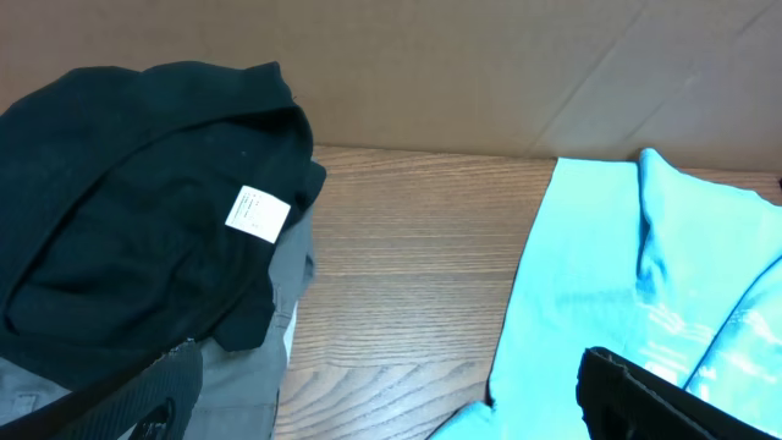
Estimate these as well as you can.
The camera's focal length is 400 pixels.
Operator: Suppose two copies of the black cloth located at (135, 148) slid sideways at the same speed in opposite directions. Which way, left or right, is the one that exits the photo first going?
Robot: Left.
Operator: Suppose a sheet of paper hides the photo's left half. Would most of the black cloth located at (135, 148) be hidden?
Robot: Yes.
